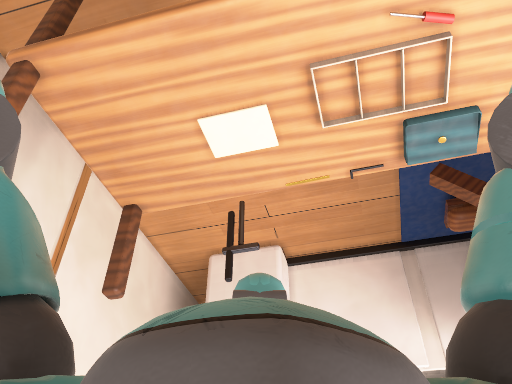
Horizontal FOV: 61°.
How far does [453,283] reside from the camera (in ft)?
8.799

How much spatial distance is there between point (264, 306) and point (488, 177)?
2740 millimetres

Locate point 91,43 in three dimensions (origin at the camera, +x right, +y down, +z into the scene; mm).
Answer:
(-355, -320, 942)

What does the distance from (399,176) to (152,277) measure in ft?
5.529

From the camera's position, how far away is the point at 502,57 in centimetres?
96.8

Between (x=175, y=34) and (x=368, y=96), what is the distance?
1.538ft

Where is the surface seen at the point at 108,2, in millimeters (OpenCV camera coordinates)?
(-578, -743, 1712)

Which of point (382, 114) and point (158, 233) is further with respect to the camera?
point (158, 233)

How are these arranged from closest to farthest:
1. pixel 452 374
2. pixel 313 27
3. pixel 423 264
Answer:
pixel 452 374 < pixel 313 27 < pixel 423 264

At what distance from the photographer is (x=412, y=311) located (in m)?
2.638

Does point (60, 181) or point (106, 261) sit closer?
point (60, 181)

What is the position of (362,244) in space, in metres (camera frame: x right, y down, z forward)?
(0.724, 0.357, 2.969)

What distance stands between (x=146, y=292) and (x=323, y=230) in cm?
120.3

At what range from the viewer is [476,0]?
87.2cm

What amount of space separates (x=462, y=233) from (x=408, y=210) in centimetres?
48.6

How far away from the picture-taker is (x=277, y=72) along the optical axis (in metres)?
0.997

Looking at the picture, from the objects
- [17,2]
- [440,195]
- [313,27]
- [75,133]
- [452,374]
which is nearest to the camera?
[452,374]

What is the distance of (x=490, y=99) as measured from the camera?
1053 millimetres

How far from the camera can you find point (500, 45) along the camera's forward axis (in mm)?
946

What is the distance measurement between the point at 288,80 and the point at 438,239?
7.376 feet

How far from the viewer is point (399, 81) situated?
1015 millimetres

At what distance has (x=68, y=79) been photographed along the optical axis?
1.011 m

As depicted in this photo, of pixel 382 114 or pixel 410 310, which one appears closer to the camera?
pixel 382 114
